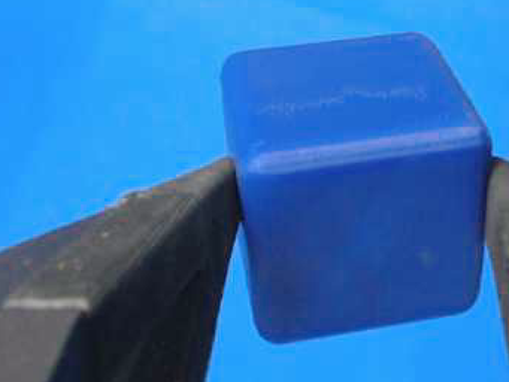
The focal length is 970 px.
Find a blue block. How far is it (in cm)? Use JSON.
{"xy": [354, 179], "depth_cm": 13.8}
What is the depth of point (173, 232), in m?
0.12
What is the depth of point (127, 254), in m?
0.10
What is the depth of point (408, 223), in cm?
14.4
